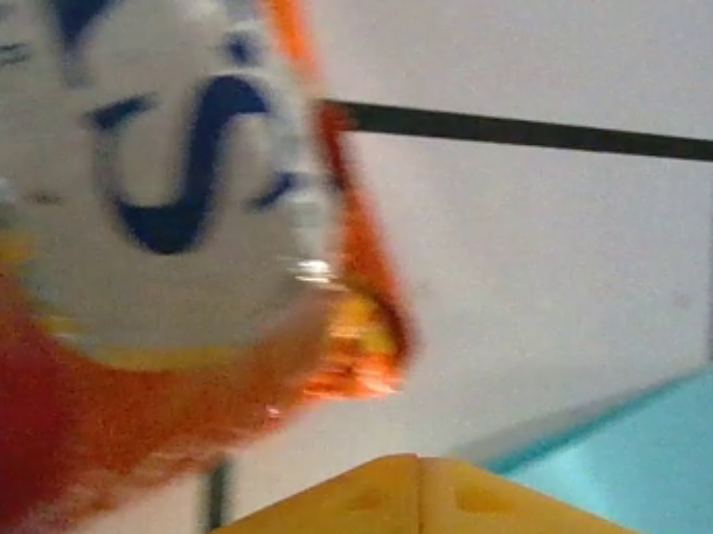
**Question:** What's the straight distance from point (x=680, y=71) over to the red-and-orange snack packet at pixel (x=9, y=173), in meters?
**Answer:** It comes to 0.119m.

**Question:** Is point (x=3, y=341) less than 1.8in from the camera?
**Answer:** no

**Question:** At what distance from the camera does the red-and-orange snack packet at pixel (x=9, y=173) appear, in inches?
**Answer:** It's roughly 2.5in from the lens.

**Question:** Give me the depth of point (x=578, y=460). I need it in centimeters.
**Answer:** Approximately 14.0cm.

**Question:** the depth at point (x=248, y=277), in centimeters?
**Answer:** About 8.0cm from the camera.

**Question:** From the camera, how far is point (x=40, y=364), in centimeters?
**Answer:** Estimated at 6.9cm.

